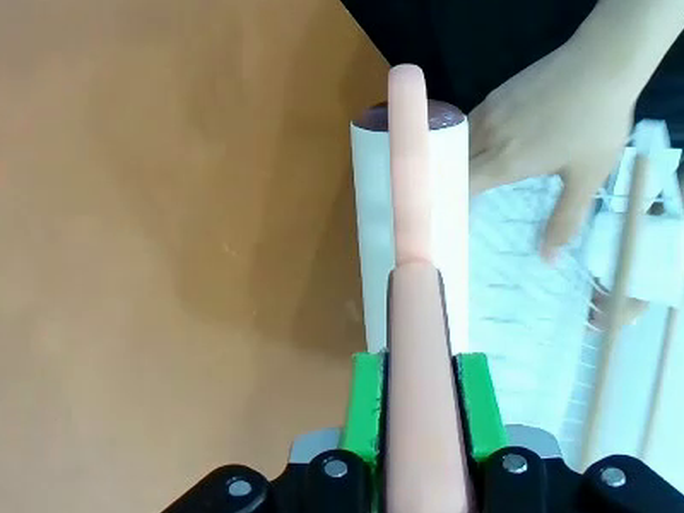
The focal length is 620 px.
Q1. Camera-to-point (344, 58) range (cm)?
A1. The camera is separated from point (344, 58) by 50.8 centimeters.

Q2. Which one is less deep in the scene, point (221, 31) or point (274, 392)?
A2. Comparing how far point (221, 31) and point (274, 392) are from the camera, the nearer is point (221, 31).

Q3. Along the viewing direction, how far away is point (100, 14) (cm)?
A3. Point (100, 14) sits 33.5 centimeters from the camera.

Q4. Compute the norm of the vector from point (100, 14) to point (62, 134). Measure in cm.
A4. The real-world distance between point (100, 14) and point (62, 134) is approximately 7.5 centimeters.

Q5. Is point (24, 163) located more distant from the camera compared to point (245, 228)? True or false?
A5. False.

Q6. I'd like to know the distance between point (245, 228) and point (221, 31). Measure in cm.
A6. Measured in 3D, the distance from point (245, 228) to point (221, 31) is 14.7 centimeters.

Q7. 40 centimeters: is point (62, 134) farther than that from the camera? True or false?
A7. False.

